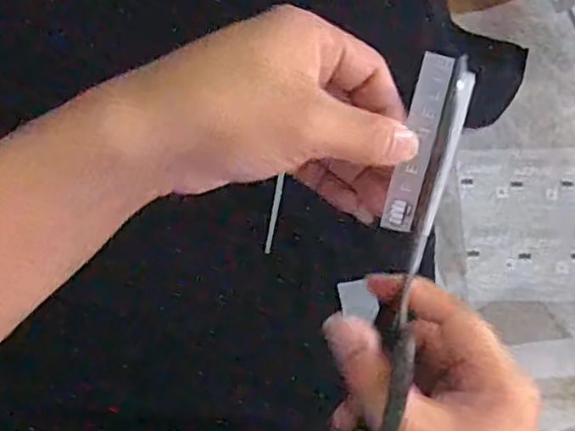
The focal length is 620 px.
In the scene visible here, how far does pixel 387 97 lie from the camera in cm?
27.9

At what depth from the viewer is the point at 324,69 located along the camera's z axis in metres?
0.267

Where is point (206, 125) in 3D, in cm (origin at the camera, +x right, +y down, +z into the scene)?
(-3.0, -3.3, 22.5)

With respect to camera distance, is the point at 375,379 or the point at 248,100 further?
the point at 375,379

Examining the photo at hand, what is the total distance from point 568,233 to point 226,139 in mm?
504

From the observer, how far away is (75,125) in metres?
0.235

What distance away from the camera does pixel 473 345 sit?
0.953 ft

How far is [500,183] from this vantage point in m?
0.639

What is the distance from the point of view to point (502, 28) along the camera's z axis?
26.62 inches

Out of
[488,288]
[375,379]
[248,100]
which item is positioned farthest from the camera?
[488,288]

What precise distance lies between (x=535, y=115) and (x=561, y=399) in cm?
28.2

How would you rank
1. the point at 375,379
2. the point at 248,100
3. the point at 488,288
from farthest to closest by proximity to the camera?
the point at 488,288 → the point at 375,379 → the point at 248,100

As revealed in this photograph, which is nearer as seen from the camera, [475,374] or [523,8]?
[475,374]

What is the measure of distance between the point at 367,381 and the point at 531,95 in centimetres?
48.9

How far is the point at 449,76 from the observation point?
0.275 meters

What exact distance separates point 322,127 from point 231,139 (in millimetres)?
37

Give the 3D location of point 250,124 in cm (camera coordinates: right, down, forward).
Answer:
(-1.4, -3.4, 22.9)

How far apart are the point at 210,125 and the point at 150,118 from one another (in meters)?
0.023

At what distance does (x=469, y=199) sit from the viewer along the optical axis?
24.92 inches

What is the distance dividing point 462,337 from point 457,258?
34.2cm

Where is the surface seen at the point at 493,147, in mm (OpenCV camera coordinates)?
(213, -71, 646)

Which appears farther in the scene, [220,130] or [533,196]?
[533,196]

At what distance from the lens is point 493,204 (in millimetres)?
634
